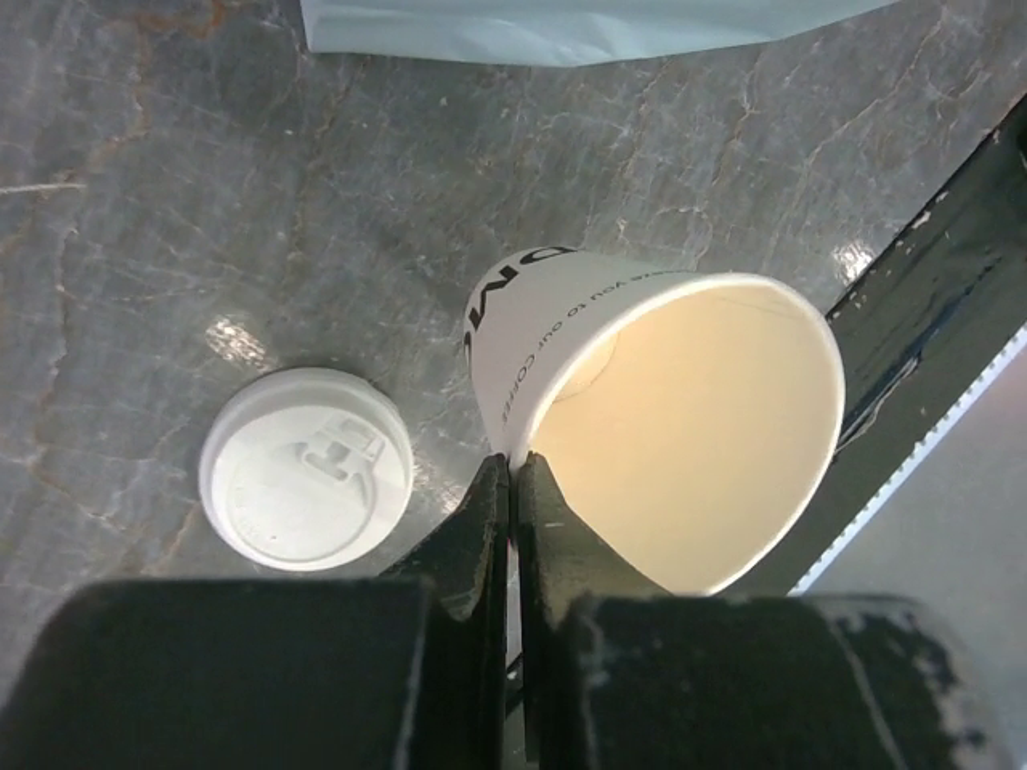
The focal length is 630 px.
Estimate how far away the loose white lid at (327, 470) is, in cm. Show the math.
True size ≈ 8.5 cm
Opposite edges: (199, 470), (413, 470)
Size in pixels = 413 − 199 = 214 px
Depth = focal length × true size / size in pixels = 630 × 8.5 / 214 = 25.0 cm
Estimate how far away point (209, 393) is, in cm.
26.0
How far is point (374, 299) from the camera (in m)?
0.27
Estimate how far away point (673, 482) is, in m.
0.19
